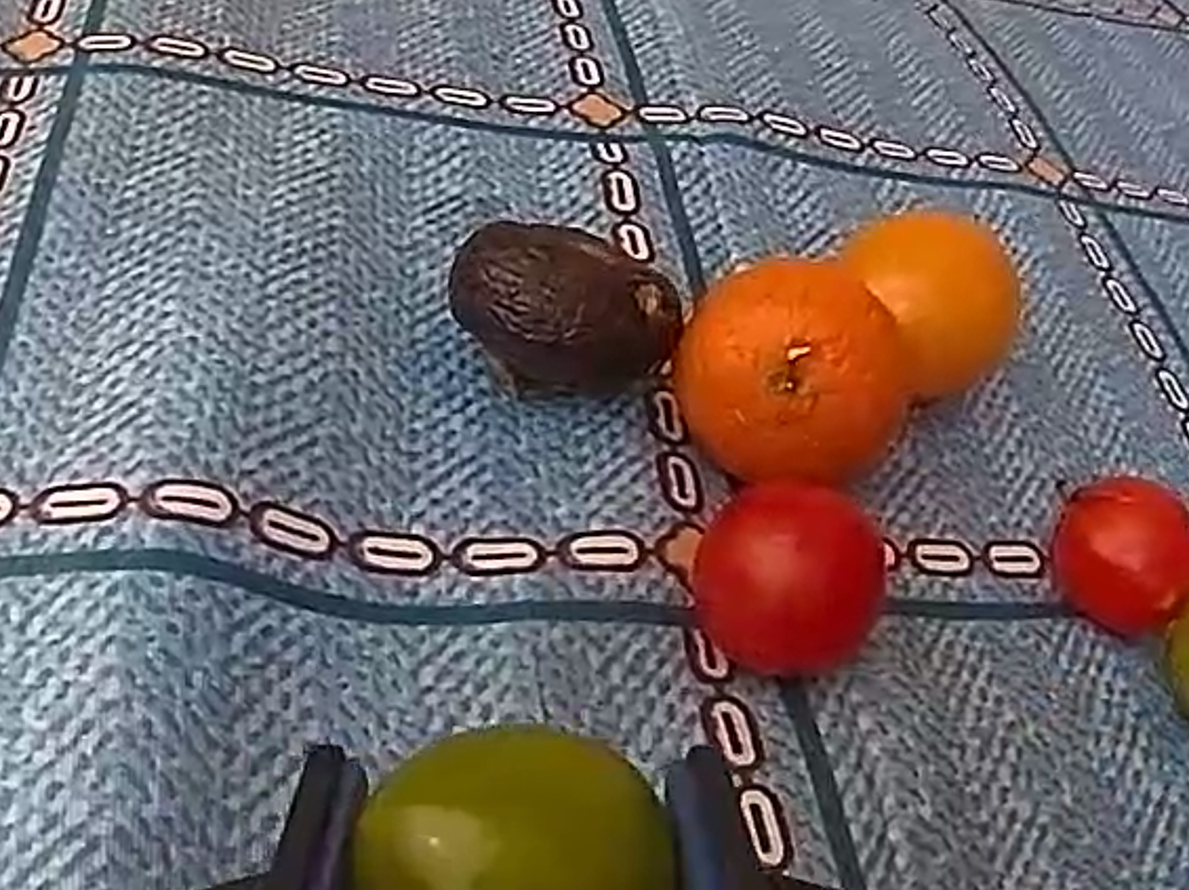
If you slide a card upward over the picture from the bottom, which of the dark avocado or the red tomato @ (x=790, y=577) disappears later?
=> the dark avocado
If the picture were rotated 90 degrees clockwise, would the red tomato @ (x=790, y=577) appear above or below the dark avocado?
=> below
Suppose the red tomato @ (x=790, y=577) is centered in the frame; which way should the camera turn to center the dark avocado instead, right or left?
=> left
